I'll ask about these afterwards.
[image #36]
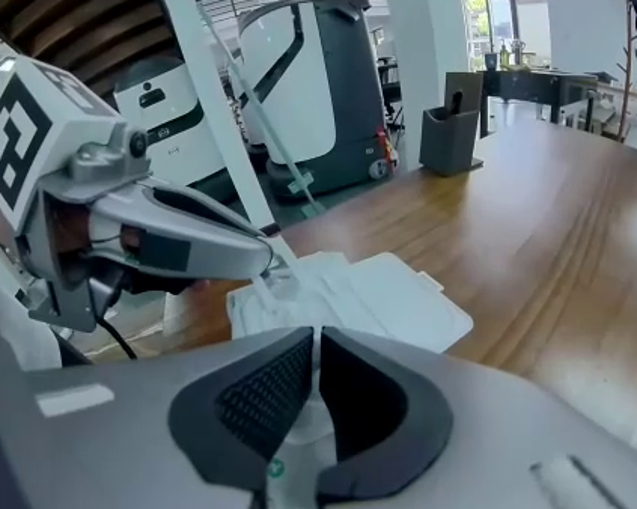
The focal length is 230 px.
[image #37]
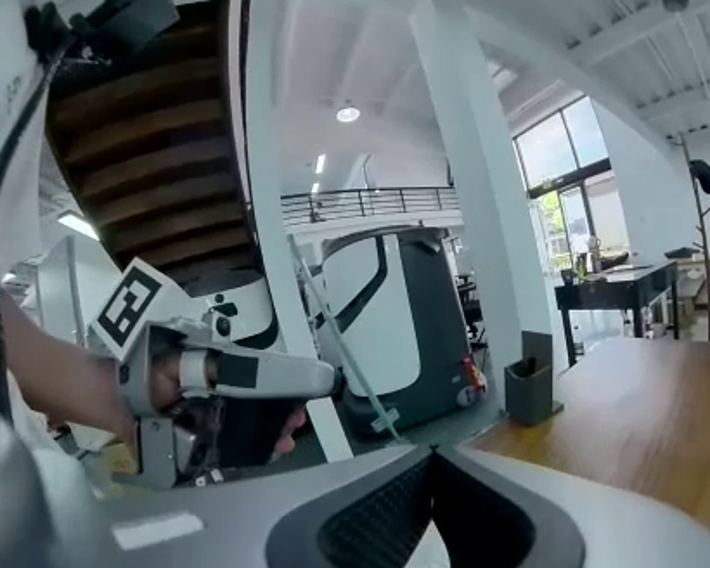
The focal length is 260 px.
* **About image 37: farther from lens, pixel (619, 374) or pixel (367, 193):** Pixel (367, 193).
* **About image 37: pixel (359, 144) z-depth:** 6.32 m.
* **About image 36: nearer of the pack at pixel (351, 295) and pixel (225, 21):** The pack at pixel (351, 295).
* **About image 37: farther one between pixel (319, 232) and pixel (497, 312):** Pixel (319, 232).
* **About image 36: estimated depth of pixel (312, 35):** 0.75 m.
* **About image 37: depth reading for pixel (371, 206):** 6.81 m.
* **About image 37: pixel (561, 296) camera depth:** 1.16 m.
